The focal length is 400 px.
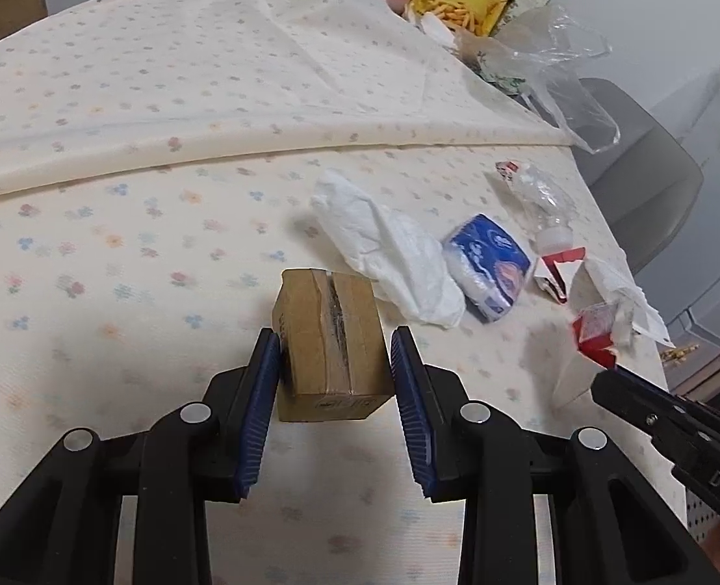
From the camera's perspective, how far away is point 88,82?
0.202 meters

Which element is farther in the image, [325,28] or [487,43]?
[487,43]

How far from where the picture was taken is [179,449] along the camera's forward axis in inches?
2.69

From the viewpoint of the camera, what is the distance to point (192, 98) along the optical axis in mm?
235

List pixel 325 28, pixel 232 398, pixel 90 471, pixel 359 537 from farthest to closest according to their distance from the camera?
pixel 325 28, pixel 359 537, pixel 232 398, pixel 90 471

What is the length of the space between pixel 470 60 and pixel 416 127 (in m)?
0.362

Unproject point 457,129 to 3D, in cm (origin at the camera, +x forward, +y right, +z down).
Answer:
(34.0, 9.3, -14.8)

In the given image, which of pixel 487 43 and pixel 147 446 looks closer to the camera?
pixel 147 446

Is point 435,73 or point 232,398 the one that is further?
point 435,73

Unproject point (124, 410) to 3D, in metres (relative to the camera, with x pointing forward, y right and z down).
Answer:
(0.121, -0.083, 0.045)

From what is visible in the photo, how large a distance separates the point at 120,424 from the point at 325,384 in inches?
3.05

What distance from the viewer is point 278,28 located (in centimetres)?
35.3

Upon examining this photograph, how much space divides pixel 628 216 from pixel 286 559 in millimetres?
863

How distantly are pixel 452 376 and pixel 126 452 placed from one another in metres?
0.081

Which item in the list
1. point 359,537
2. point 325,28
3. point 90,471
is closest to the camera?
point 90,471

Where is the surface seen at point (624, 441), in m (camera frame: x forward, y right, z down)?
(0.225, 0.188, 0.112)

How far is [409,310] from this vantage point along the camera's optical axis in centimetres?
18.0

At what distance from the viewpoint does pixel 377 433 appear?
0.534 feet

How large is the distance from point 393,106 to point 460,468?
35.8 cm

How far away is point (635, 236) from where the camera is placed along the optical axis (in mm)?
659

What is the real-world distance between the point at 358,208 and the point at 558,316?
18.8 centimetres

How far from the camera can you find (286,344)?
11.9cm

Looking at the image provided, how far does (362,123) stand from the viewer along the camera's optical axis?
0.264 m
